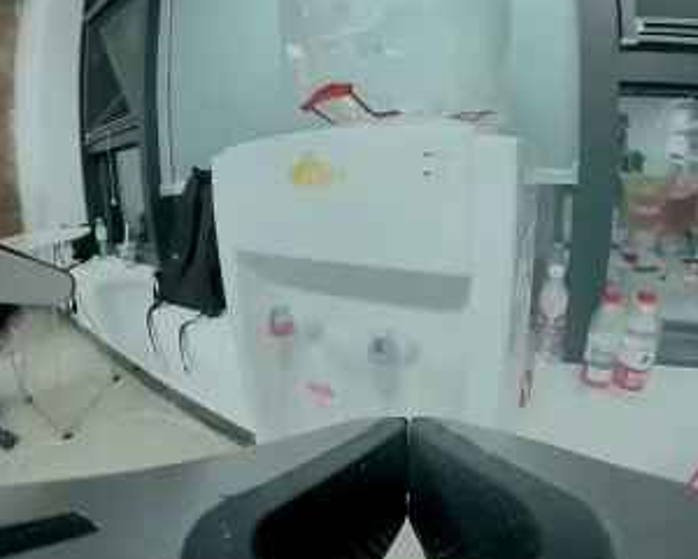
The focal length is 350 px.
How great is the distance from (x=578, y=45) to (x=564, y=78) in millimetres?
91

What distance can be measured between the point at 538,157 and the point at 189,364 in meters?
1.146

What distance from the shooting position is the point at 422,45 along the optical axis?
0.257m

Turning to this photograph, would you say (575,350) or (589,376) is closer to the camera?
(589,376)

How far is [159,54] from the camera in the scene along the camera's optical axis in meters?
1.334

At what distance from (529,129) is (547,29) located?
0.236m

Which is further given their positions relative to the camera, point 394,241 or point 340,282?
point 340,282

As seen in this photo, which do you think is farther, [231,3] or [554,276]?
[231,3]

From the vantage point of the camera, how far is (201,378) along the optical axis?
108.1cm

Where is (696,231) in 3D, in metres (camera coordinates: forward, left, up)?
(0.551, -0.767, 0.089)

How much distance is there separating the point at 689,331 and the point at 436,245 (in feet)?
2.748

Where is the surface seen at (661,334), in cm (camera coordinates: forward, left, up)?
(63.0, -72.0, -14.8)

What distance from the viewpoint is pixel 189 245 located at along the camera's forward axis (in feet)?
3.874

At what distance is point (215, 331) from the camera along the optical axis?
3.339 feet

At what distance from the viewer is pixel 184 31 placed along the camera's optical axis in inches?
48.76

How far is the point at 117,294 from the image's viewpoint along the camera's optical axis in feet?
4.442

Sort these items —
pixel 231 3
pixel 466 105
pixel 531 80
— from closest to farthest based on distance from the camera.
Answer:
pixel 466 105 < pixel 531 80 < pixel 231 3

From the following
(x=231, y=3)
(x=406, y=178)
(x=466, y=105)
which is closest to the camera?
(x=406, y=178)

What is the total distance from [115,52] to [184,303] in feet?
5.297

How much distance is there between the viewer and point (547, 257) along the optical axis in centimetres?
70.3

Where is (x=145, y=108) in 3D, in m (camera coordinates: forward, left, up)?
(1.378, 0.923, 0.724)

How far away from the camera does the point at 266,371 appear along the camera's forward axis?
41.4 centimetres

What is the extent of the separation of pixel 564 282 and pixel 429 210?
0.587m
